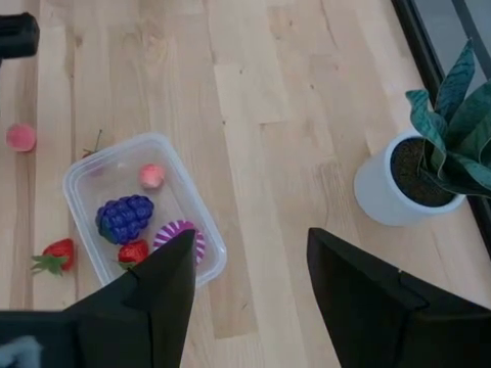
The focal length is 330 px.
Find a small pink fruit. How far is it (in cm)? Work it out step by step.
Location: (20, 133)
Edges: (20, 124), (20, 151)
Apparent span = 151 - 124 = 27 px
True span ≈ 3.3 cm
Distance = focal length · true span / apparent span = 330 · 3.3 / 27 = 40.3 cm
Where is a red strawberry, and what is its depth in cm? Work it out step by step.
Location: (55, 261)
Edges: (47, 248), (62, 271)
Apparent span = √((62 - 47)² + (271 - 248)²) = 27 px
True span ≈ 2.9 cm
Distance = focal length · true span / apparent span = 330 · 2.9 / 27 = 35.4 cm
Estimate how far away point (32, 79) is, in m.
0.432
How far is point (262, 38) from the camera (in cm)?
48.1
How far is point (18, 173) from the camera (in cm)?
39.1
